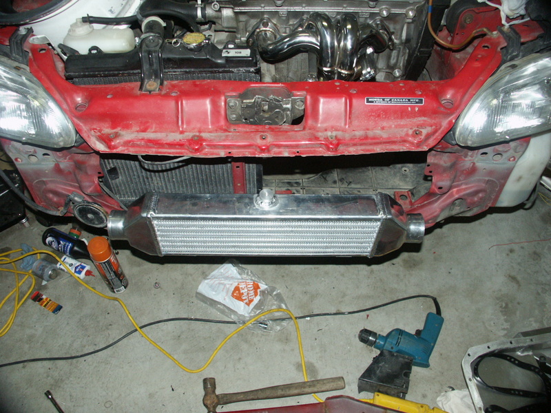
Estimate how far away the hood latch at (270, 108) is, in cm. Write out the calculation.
Opposite edges: (225, 105), (305, 105)
Real size ≈ 14.9 cm
Size in the image = 305 − 225 = 80 px
Focal length ≈ 460 px
Distance from the camera = focal length × real size ÷ size in the image = 460 × 14.9 ÷ 80 = 85.7 cm
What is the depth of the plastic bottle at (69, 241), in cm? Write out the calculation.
Opposite edges: (41, 236), (90, 258)
Real size ≈ 16.5 cm
Size in the image = √((90 − 41)² + (258 − 236)²) = 54 px
Distance from the camera = focal length × real size ÷ size in the image = 460 × 16.5 ÷ 54 = 140.6 cm
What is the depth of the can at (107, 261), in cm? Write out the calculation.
Opposite edges: (93, 237), (121, 292)
Real size ≈ 17.5 cm
Size in the image = √((121 − 93)² + (292 − 237)²) = 62 px
Distance from the camera = focal length × real size ÷ size in the image = 460 × 17.5 ÷ 62 = 129.8 cm
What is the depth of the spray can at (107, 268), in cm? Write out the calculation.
Opposite edges: (93, 237), (121, 292)
Real size ≈ 17.5 cm
Size in the image = √((121 − 93)² + (292 − 237)²) = 62 px
Distance from the camera = focal length × real size ÷ size in the image = 460 × 17.5 ÷ 62 = 129.8 cm
